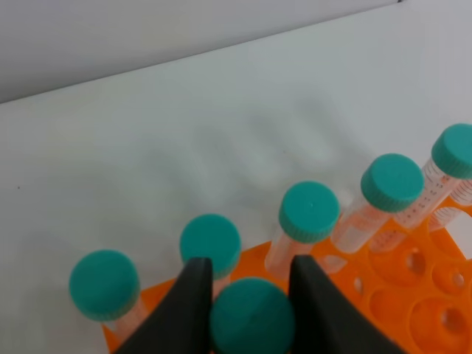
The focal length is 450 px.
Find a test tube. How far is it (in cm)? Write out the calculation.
Location: (251, 319)
Edge pixels: (209, 315), (293, 315)
Size in pixels = 293 - 209 = 84 px
Actual size ≈ 1.9 cm
Distance from the camera = focal length · actual size / size in pixels = 450 · 1.9 / 84 = 10.2 cm
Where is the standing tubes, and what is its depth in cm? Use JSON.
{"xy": [309, 214], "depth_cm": 17.8}
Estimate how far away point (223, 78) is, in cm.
37.8
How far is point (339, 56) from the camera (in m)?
0.39
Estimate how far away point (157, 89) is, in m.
0.37
